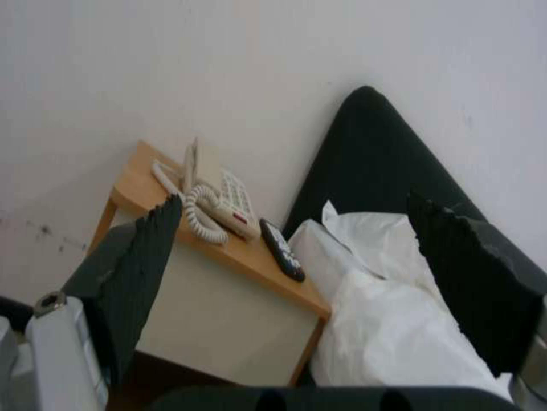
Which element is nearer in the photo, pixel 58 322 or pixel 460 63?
pixel 58 322

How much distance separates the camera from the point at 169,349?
0.434 m

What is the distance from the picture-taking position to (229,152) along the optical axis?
2.359 feet

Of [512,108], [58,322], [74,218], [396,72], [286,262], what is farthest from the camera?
[512,108]

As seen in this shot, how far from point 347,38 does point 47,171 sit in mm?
760

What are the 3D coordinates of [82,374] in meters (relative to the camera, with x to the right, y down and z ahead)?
(-0.040, 0.027, 0.058)

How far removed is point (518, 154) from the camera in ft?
3.455

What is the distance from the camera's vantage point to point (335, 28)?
72.2 centimetres

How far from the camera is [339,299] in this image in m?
0.511

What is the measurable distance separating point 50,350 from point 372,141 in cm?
80.4

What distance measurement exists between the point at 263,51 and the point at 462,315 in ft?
2.210

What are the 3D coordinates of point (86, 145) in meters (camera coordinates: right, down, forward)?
(-0.422, -0.101, 0.617)

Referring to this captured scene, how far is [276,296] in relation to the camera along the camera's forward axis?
0.463 meters

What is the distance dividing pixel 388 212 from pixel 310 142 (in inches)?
11.78

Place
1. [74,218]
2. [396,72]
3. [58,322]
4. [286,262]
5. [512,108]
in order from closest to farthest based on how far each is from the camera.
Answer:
[58,322] < [286,262] < [74,218] < [396,72] < [512,108]

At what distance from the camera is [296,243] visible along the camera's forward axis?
2.358 ft

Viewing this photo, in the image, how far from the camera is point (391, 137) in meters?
0.793

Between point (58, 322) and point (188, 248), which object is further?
point (188, 248)

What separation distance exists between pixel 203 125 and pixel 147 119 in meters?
0.128

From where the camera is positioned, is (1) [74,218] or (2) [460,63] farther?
(2) [460,63]

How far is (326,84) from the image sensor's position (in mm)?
753

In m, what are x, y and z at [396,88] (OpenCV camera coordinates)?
(0.363, -0.261, 0.823)

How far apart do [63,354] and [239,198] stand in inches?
19.51
